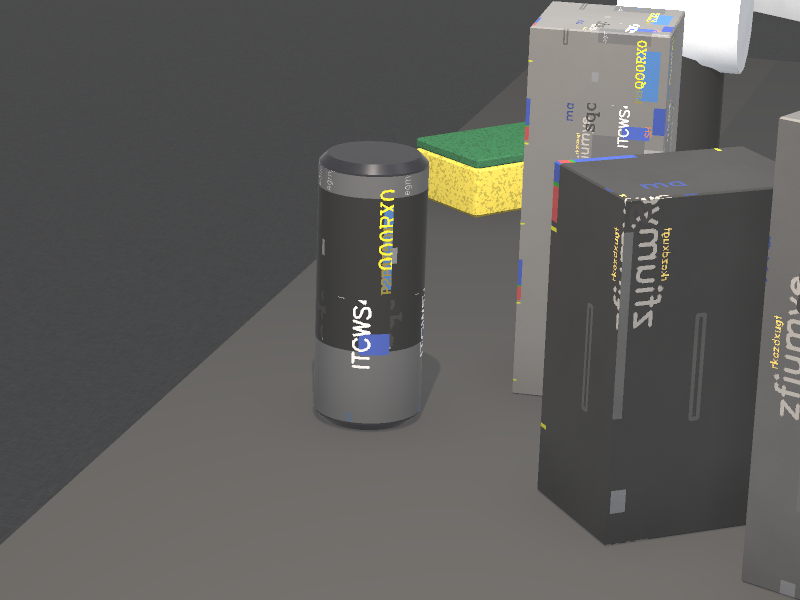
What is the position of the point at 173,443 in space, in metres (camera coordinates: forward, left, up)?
(1.162, 0.108, -0.069)

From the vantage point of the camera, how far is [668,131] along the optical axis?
1.207 meters

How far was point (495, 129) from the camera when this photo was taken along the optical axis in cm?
161.7

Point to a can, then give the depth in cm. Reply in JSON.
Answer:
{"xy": [370, 284], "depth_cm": 116.0}

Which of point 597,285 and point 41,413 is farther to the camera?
point 41,413

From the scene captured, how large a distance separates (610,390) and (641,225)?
2.93 inches

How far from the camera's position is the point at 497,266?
1453 millimetres

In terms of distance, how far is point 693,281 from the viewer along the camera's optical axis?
103.8cm

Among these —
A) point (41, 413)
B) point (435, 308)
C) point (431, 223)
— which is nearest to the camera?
point (435, 308)

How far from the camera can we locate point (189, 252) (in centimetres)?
360.8

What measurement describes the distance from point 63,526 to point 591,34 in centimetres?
35.1

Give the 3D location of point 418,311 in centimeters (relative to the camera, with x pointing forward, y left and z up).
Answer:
(117.9, -0.9, -0.6)

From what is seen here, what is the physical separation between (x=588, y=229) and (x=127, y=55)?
3.917 m

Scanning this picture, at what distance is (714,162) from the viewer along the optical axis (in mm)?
1077

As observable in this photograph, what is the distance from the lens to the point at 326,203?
1.159 metres

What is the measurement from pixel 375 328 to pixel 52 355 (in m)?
2.035

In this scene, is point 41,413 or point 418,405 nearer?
point 418,405

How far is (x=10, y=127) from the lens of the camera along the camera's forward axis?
4.293 metres
